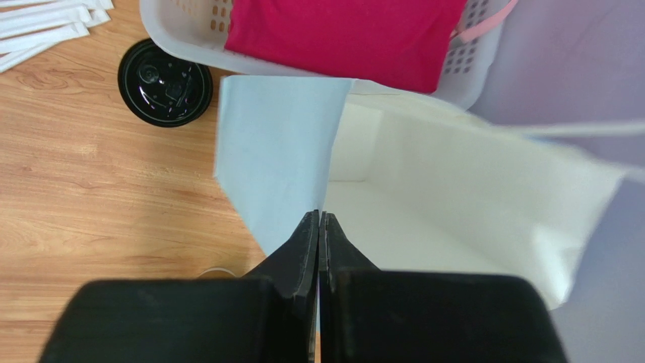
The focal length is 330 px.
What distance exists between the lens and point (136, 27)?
0.362 metres

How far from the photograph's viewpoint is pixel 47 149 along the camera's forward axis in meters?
0.367

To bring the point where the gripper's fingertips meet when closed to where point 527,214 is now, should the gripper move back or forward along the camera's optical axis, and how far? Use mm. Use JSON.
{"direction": "forward", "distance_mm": 132}

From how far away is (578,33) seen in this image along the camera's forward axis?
28.3 cm

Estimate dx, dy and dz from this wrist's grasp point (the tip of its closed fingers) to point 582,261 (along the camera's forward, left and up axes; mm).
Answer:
(115, -218, -50)

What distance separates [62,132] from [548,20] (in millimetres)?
527

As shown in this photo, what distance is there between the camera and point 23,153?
36.2 centimetres

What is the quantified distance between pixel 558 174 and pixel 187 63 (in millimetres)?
365

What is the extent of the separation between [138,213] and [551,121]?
46.3 cm

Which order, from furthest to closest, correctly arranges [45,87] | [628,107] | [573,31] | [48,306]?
1. [48,306]
2. [45,87]
3. [573,31]
4. [628,107]

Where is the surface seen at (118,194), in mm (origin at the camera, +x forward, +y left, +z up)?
(395, 245, -17)

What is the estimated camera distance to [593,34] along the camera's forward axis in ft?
0.895

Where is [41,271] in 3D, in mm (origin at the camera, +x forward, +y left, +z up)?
(393, 338, -111)

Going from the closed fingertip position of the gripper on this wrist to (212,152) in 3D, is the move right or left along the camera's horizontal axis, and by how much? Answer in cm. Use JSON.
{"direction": "left", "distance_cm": 13.2}

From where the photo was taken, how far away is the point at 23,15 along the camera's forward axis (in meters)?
0.333

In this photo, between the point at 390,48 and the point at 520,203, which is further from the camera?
the point at 390,48

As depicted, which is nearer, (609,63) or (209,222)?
(609,63)

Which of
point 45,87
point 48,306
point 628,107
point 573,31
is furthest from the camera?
point 48,306

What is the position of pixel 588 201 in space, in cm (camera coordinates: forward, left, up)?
(25.4, -21.4, -1.7)

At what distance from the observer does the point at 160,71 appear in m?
0.343

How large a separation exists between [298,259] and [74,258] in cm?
43.6

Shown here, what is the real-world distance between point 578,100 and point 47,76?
0.528 m

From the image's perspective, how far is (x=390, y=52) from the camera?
349 millimetres

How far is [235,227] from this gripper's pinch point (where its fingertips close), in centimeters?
31.3

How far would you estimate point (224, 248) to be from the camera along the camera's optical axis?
0.441 m

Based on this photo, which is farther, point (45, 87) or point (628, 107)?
point (45, 87)

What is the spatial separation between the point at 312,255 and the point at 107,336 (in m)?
0.065
